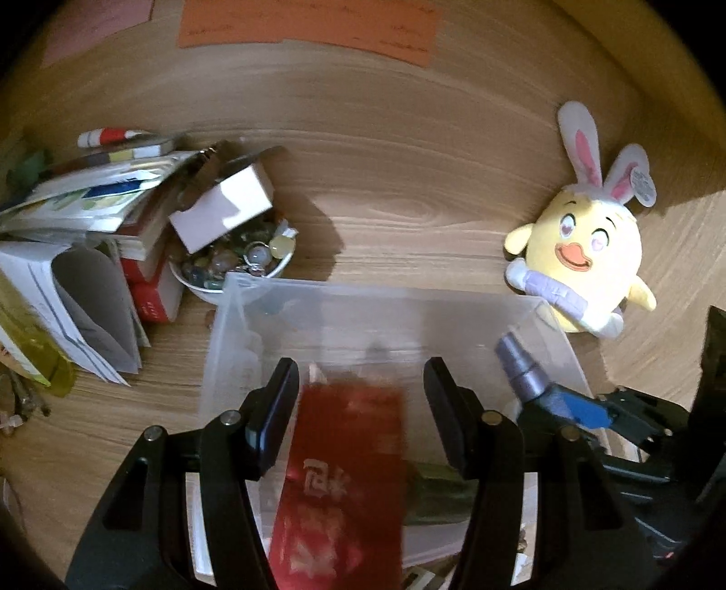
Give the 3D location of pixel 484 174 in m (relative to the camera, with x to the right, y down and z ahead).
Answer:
(0.135, -0.132, 0.269)

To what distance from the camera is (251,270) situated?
19.8 cm

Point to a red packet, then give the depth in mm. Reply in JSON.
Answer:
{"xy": [349, 476], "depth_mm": 91}

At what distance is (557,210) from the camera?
26.2 centimetres

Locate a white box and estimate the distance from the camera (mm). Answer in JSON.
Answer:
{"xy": [222, 209], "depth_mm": 168}

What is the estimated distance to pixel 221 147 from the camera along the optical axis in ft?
0.532

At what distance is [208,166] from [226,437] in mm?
161

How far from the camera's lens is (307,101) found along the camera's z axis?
18.7 centimetres

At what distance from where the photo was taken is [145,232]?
138 mm

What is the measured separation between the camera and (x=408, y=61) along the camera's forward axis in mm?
171

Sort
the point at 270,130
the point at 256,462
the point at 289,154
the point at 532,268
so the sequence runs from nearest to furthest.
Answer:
the point at 256,462
the point at 270,130
the point at 289,154
the point at 532,268

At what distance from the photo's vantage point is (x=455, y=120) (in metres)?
0.218

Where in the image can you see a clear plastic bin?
(363, 290)

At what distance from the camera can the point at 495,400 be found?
0.711ft

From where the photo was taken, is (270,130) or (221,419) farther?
(270,130)

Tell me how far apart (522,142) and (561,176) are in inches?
3.68

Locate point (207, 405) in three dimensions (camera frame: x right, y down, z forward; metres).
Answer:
(-0.069, 0.050, 0.103)

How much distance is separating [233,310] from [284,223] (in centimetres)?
10.2

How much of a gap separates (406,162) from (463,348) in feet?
0.611

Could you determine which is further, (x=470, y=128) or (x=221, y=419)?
(x=470, y=128)
